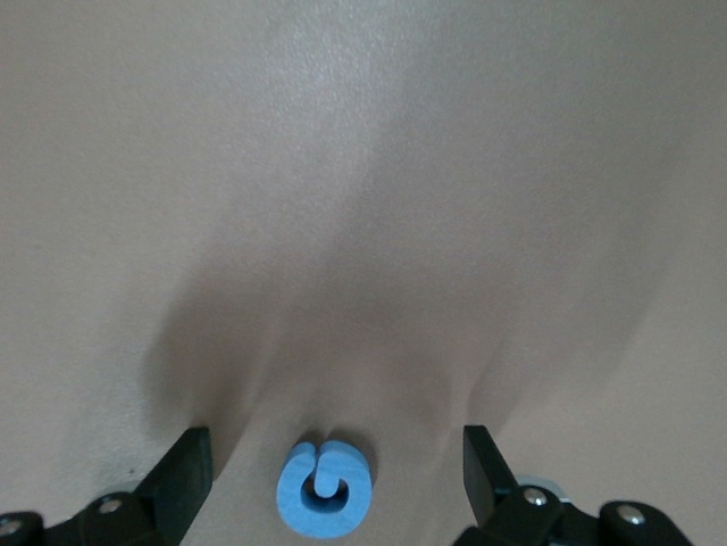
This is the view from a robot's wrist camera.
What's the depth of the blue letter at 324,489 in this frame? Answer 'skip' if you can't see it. around 14.4 centimeters
